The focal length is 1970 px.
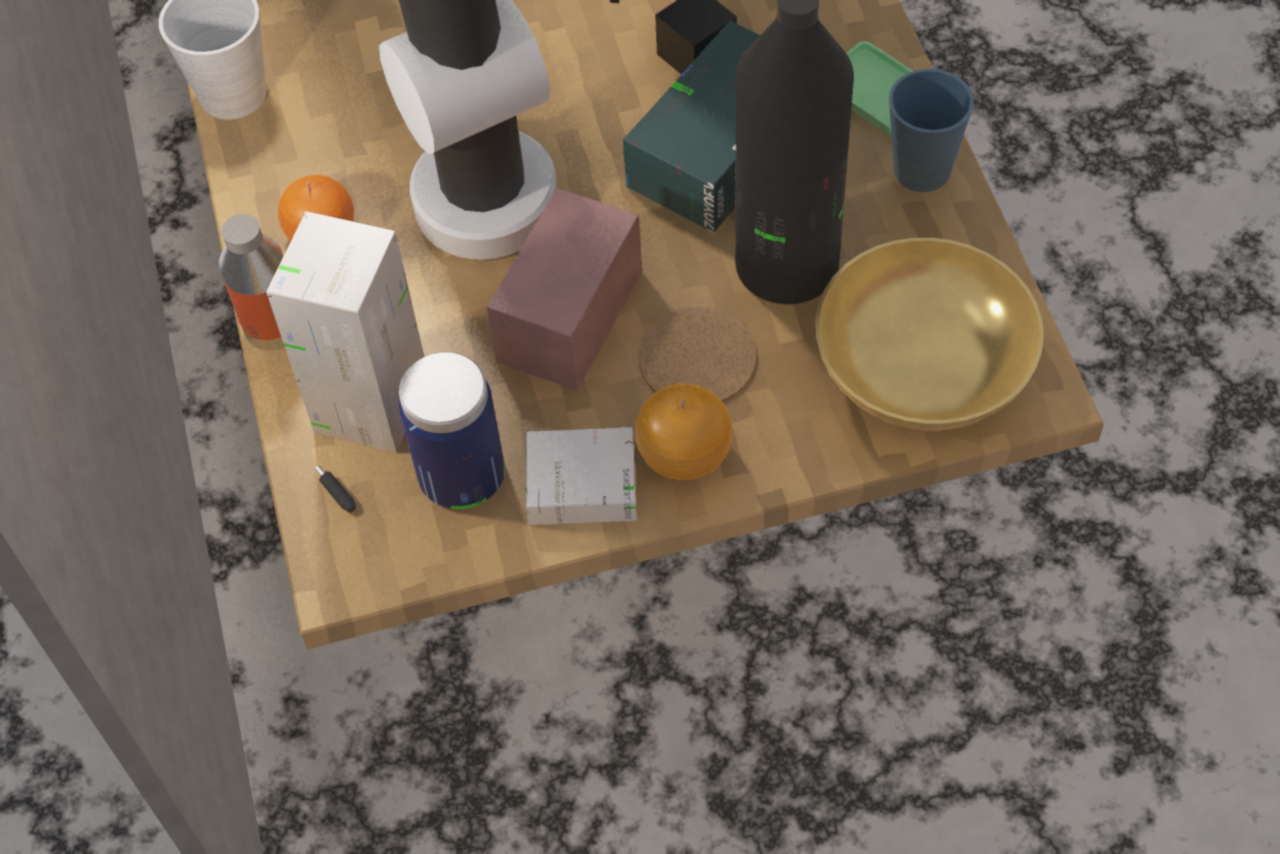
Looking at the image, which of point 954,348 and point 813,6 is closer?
point 813,6

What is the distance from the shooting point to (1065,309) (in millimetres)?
2480

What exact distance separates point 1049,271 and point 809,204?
3.451 ft

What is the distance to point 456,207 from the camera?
166.9 centimetres

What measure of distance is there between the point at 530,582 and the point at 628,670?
72.7cm

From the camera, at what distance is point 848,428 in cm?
157.8

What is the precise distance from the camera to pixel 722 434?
4.978ft

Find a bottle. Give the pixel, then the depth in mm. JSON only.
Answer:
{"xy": [791, 156], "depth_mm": 1484}

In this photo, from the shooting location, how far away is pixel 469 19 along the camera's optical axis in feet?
4.899

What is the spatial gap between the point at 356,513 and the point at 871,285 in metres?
0.458

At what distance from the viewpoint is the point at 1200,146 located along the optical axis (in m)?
2.611

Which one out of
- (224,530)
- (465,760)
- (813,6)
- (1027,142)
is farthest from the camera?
(1027,142)

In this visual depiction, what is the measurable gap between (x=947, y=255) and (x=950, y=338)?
0.068m

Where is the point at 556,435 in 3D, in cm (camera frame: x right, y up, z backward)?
(-6.6, -0.7, -155.1)

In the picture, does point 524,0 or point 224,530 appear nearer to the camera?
point 524,0

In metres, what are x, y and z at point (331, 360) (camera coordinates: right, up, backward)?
(-0.233, 0.050, -1.487)

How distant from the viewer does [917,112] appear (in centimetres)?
169.1

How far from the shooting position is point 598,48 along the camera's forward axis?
5.925ft
